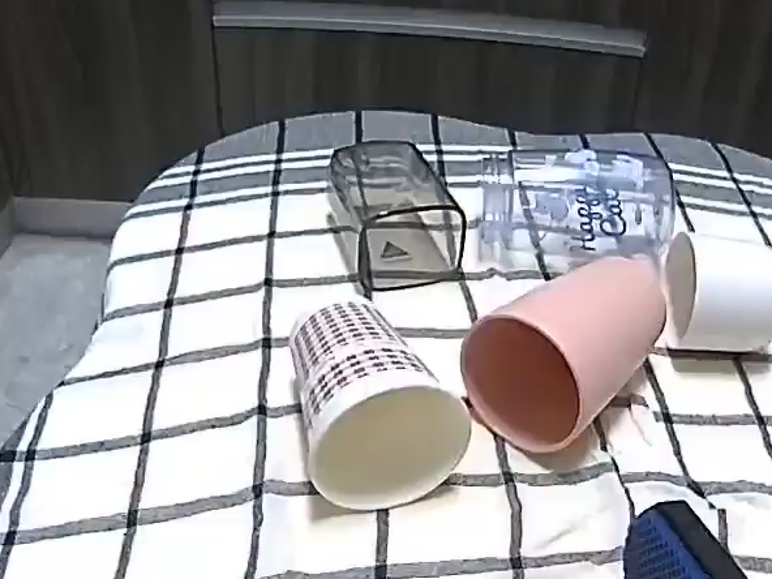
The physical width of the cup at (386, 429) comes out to 7 cm.
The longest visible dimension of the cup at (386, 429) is 10 cm.
